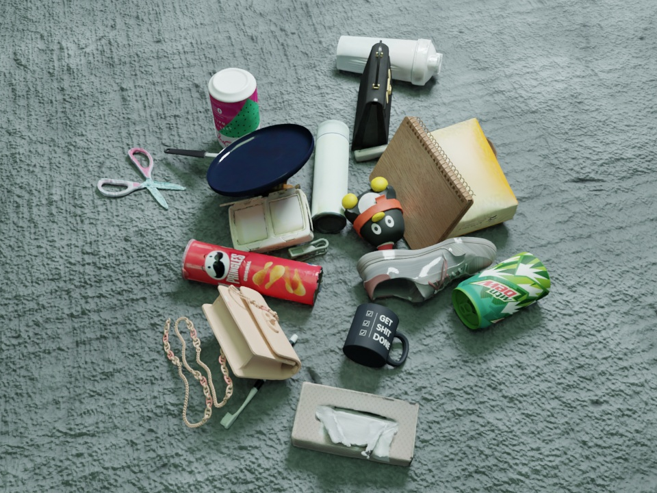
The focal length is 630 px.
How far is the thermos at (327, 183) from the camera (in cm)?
118.6
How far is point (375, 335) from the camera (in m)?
0.969
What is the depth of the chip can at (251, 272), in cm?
106.6
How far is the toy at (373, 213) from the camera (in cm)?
110.8
